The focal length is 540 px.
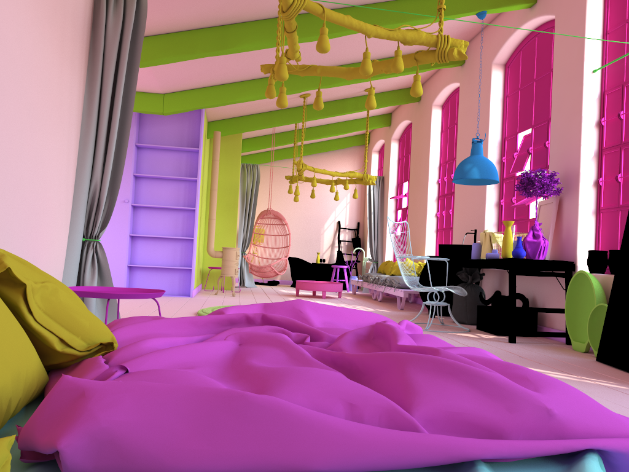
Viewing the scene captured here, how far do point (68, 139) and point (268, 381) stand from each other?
3.00 metres

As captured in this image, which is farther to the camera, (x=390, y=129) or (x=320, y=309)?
(x=390, y=129)

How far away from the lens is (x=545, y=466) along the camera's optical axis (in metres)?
1.34

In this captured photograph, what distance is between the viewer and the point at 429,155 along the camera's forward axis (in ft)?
32.1

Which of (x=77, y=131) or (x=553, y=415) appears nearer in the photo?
(x=553, y=415)

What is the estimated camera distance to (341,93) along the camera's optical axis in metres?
9.74

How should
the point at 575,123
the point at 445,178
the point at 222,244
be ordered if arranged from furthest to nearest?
the point at 222,244
the point at 445,178
the point at 575,123

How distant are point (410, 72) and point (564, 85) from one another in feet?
9.71

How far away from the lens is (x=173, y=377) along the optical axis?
1235 millimetres

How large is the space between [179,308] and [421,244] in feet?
15.9

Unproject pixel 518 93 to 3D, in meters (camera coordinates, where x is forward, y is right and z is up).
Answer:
(7.13, 2.67, 1.95)

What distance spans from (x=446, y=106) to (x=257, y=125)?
3.40 m

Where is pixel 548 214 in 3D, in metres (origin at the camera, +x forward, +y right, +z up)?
(5.79, 2.48, 0.29)

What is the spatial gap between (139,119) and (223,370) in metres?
7.85

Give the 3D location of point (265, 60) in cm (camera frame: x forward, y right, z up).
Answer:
(724, -66, 242)

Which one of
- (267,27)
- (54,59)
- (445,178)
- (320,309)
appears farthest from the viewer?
(445,178)

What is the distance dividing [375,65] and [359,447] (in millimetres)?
4072

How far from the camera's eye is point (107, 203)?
4.06 m

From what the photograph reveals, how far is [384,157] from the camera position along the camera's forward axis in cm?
1280

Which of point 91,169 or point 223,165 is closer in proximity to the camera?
point 91,169

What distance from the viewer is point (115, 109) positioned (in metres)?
3.99

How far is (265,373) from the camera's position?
1415 millimetres

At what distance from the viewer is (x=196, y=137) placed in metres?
8.82
